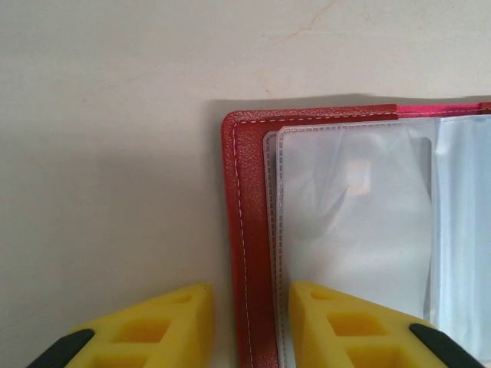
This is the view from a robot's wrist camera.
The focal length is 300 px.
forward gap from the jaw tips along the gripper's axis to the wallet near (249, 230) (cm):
0.7
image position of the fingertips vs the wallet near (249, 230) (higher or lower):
lower
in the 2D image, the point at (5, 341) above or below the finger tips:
below
